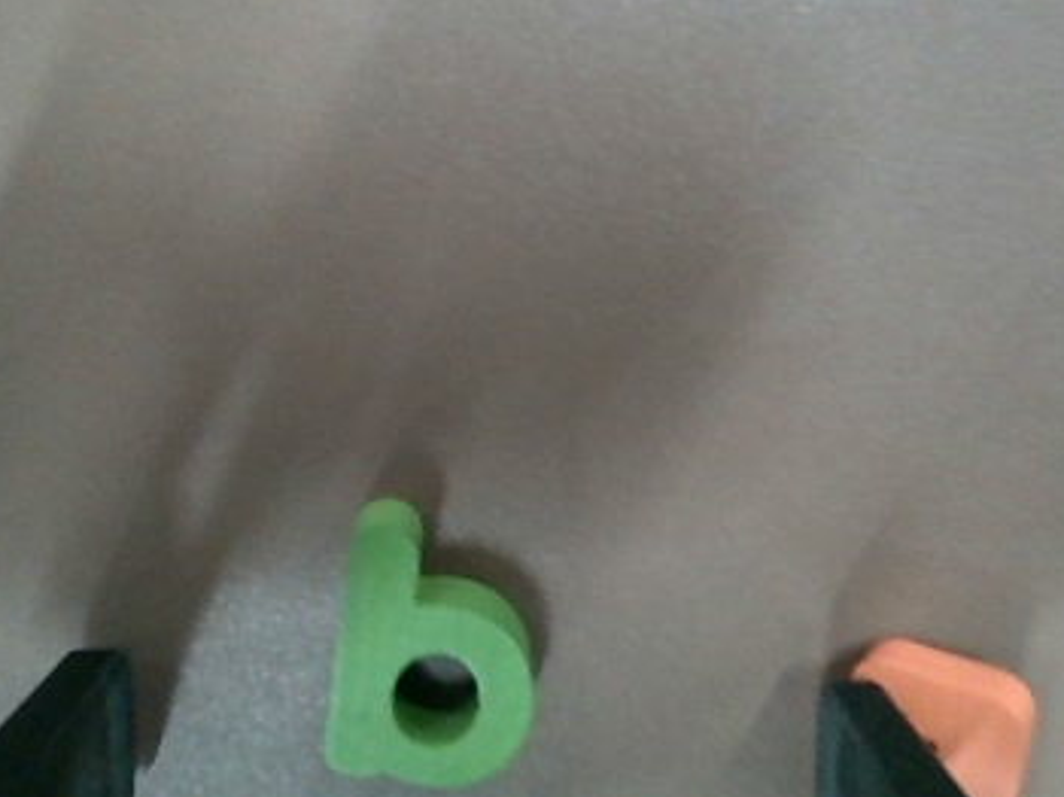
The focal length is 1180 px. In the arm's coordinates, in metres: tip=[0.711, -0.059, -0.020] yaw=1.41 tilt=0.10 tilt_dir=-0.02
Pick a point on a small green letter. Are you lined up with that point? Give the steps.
Small green letter: pixel (405, 616)
Spot straight below the gripper: (479, 717)
Error right in the picture: about -0.007 m
Error up in the picture: about 0.026 m
Picture right, in the arm's axes = (cos(yaw), sin(yaw)) = (cos(1.41), sin(1.41)) = (0.160, 0.987)
Picture up, in the arm's axes = (-sin(yaw), cos(yaw)) = (-0.987, 0.160)
Move = error right * picture right + error up * picture up = -0.007 * (0.160, 0.987) + 0.026 * (-0.987, 0.160) = (-0.027, -0.003) m
Target = tip + move = (0.711, -0.059) + (-0.027, -0.003) = (0.684, -0.062) m
Length of the move = sqrt((-0.027)^2 + (-0.003)^2) = 0.027 m
Lined up (within 0.02 m)? 0.027 >= 0.02, so no
